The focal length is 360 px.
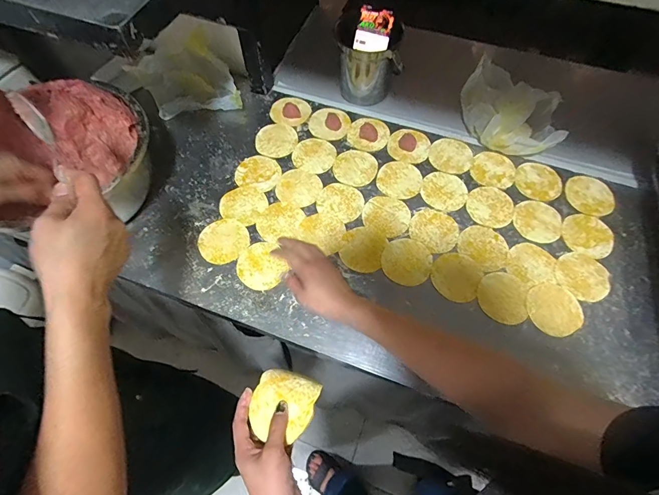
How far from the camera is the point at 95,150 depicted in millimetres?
531

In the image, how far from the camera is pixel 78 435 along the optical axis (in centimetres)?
28.6

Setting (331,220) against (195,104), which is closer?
(331,220)

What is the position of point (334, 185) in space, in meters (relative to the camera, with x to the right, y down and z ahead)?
(0.009, -0.115, 0.664)

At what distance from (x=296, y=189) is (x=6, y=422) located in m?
0.488

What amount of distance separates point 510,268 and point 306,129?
18.26 inches

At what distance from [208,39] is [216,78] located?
0.074m

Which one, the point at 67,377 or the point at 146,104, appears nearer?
the point at 67,377

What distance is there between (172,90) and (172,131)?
0.099 metres

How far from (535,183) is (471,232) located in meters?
0.174

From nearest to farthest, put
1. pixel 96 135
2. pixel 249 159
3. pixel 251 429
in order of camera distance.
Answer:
1. pixel 251 429
2. pixel 96 135
3. pixel 249 159

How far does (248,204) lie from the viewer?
0.646m

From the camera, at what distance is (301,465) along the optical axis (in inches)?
45.97

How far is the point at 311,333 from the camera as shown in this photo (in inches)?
21.24

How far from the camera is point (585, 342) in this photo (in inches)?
20.95

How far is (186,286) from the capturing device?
0.572m

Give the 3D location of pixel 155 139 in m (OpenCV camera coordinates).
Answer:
(-0.345, -0.213, 0.709)

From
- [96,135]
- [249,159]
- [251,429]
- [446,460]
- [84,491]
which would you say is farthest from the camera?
[446,460]

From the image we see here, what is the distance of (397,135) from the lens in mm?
713

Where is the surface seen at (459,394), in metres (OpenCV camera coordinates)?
(0.140, 0.159, 0.387)

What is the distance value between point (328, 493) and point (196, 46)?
4.096ft

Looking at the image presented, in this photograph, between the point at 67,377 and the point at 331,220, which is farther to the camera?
the point at 331,220

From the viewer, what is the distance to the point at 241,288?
0.573 meters
